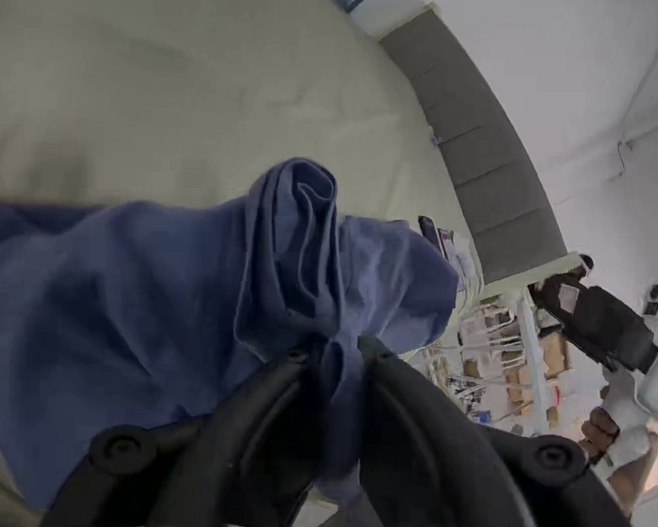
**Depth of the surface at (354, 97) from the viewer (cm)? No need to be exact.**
47 cm or so.

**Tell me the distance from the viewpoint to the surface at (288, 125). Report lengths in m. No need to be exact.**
Looks like 0.29 m.

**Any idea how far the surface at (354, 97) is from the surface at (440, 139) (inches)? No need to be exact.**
Just about 20 in.

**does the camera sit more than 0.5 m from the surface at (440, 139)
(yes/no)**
Yes.

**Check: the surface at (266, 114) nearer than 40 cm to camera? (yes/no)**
Yes.

